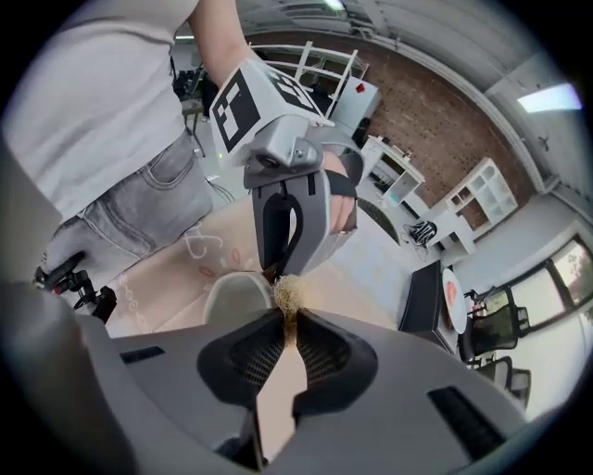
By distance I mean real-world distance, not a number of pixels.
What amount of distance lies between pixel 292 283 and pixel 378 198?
2701 millimetres

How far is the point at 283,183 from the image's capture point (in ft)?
0.384

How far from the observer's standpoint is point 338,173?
0.358 ft

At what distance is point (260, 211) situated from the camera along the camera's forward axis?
0.141m

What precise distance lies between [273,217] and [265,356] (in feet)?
0.393

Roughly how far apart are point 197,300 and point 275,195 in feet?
0.628

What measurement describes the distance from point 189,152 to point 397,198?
9.867 ft

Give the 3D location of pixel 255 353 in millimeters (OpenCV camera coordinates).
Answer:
(-21, 63, 64)

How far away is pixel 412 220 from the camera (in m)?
2.266

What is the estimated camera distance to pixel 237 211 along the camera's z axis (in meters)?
0.279

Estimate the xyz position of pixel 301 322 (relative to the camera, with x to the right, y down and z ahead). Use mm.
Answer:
(7, 64, 100)

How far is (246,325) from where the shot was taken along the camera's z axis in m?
0.075

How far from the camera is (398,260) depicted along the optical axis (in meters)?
0.354

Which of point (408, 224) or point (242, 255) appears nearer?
point (242, 255)

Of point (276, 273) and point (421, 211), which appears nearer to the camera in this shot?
point (276, 273)

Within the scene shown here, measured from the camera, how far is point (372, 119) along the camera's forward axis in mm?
1951

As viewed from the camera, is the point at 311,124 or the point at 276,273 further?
the point at 276,273
